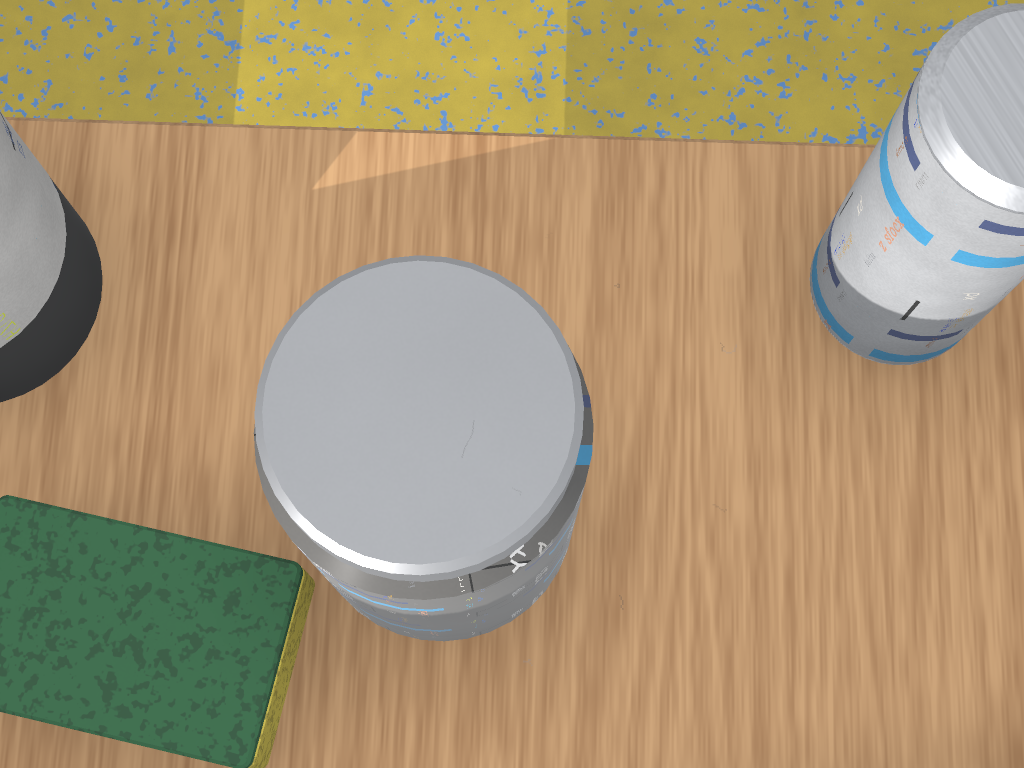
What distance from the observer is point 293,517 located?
12.44 inches

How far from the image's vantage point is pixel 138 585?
40.7 centimetres

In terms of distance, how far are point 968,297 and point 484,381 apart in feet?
0.477

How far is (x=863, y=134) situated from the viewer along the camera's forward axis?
1.193 m

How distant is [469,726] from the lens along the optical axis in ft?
1.410

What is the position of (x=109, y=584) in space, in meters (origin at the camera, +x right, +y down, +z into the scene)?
(-0.111, 0.055, 0.407)

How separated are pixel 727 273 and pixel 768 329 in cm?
2.2

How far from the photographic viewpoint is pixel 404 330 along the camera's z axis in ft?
1.067

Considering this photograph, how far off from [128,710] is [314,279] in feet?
0.474

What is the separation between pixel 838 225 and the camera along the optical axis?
42.2cm

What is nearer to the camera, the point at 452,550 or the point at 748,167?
the point at 452,550

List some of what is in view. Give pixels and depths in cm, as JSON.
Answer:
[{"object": "jar", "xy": [426, 443], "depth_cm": 31.9}]

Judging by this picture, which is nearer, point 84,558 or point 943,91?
point 943,91

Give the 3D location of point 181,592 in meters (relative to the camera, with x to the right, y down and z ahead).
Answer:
(-0.091, 0.057, 0.406)

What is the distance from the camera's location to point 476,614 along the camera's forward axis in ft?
1.235

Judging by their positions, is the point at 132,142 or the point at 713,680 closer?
the point at 713,680

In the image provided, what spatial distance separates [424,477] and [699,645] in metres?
0.152

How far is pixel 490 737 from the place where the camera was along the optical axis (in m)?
0.429
